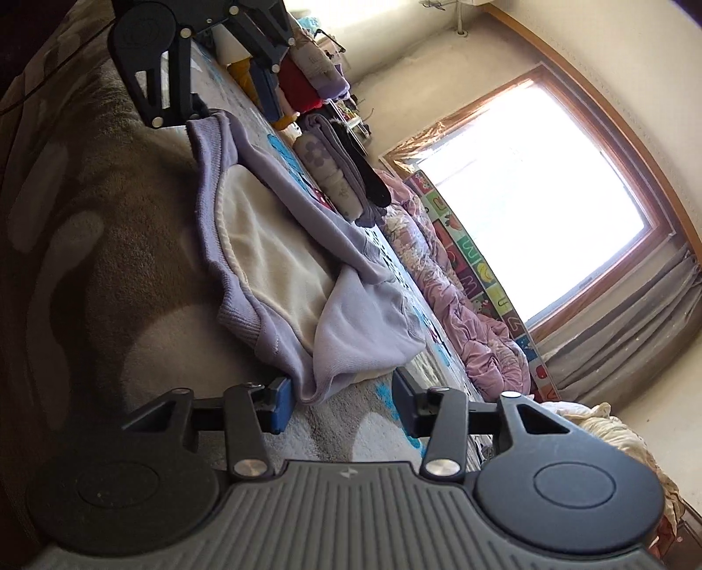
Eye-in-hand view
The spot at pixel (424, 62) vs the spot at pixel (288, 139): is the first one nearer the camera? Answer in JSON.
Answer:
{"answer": false}
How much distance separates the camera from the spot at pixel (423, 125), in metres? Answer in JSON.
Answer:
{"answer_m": 2.04}
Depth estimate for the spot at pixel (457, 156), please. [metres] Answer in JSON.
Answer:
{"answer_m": 2.01}
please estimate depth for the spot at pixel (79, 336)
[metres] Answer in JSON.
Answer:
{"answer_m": 0.10}
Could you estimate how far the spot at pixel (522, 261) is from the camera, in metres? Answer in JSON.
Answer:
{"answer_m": 1.87}
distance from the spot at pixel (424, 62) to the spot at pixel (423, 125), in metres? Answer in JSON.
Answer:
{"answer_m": 0.66}
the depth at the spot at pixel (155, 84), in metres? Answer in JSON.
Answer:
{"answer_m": 0.14}
